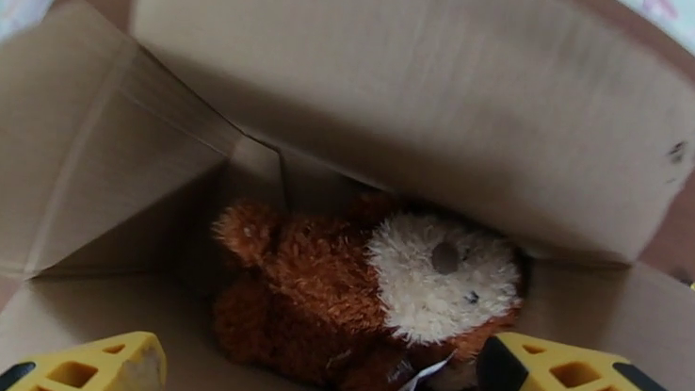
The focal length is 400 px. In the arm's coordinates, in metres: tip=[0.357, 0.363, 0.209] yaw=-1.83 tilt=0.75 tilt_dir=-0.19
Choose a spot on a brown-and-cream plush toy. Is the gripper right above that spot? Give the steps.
Brown-and-cream plush toy: at (351, 301)
Going straight down, the gripper lands at: (348, 308)
Error right in the image ≈ 0.002 m
Error up in the image ≈ 0.004 m
Image right, in the arm's axes = (cos(yaw), sin(yaw)) = (cos(-1.83), sin(-1.83)) = (-0.256, -0.967)
Image up, in the arm's axes = (-sin(yaw), cos(yaw)) = (0.967, -0.256)
Move = error right × image right + error up × image up = 0.002 × (-0.256, -0.967) + 0.004 × (0.967, -0.256) = (0.003, -0.003) m
New position = tip + move = (0.357, 0.363) + (0.003, -0.003) = (0.360, 0.360) m
Distance to move = √(0.003² + (-0.003)²) = 0.004 m
Lined up (within 0.02 m)? 0.004 < 0.02, so yes
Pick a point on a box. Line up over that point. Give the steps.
Box: at (307, 57)
Going straight down, the gripper lands at: (348, 308)
Error right in the image ≈ -0.011 m
Error up in the image ≈ 0.095 m
Image right, in the arm's axes = (cos(yaw), sin(yaw)) = (cos(-1.83), sin(-1.83)) = (-0.256, -0.967)
Image up, in the arm's axes = (-sin(yaw), cos(yaw)) = (0.967, -0.256)
Move = error right × image right + error up × image up = -0.011 × (-0.256, -0.967) + 0.095 × (0.967, -0.256) = (0.095, -0.014) m
New position = tip + move = (0.357, 0.363) + (0.095, -0.014) = (0.452, 0.349) m
Distance to move = √(0.095² + (-0.014)²) = 0.096 m
Lined up before moving (within 0.02 m)? 0.096 ≥ 0.02, so no
